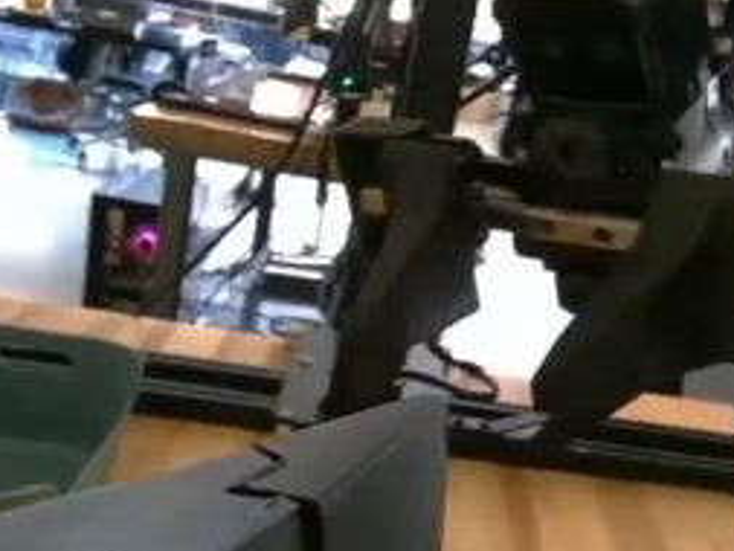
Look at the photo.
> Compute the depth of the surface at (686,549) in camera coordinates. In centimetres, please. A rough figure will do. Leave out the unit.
63
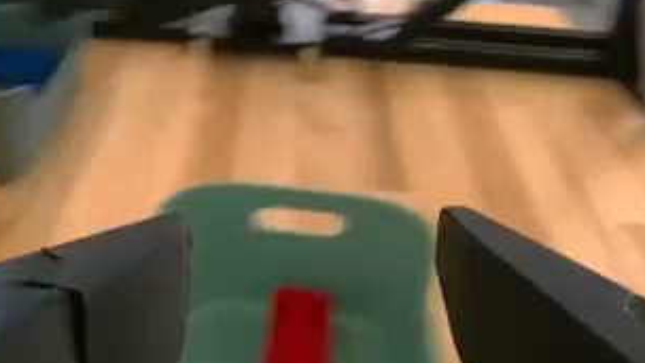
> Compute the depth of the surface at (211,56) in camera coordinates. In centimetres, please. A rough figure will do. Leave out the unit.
67
